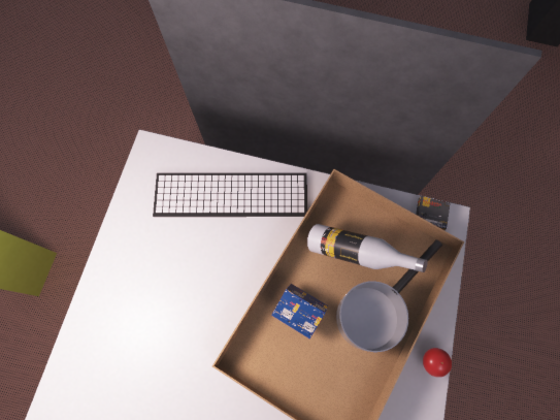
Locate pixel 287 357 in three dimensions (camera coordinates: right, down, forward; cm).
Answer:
(1.9, 38.1, 111.5)

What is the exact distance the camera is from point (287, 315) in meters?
1.084

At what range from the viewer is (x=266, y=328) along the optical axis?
1.137 m

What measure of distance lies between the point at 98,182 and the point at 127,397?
1.297 m

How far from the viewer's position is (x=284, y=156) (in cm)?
196.3

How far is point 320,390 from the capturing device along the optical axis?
3.579ft

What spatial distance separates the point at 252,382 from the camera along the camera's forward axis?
3.605ft

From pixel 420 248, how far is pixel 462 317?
3.034ft

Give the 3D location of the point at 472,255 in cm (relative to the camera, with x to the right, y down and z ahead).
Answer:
(91.3, 21.5, 200.5)

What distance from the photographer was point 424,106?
1.334 metres

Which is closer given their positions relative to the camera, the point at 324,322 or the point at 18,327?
the point at 324,322

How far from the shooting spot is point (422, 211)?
120.4 centimetres

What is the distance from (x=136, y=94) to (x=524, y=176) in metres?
2.025

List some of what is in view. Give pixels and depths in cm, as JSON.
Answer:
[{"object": "keyboard", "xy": [230, 195], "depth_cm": 123.3}, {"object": "pot", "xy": [376, 312], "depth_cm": 114.3}, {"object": "box", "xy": [433, 211], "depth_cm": 120.4}]

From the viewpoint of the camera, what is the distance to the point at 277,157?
1991mm

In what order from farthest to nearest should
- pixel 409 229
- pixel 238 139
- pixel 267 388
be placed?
pixel 238 139
pixel 409 229
pixel 267 388

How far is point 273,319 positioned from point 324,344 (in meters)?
0.147

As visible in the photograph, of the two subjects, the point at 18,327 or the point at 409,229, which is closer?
the point at 409,229
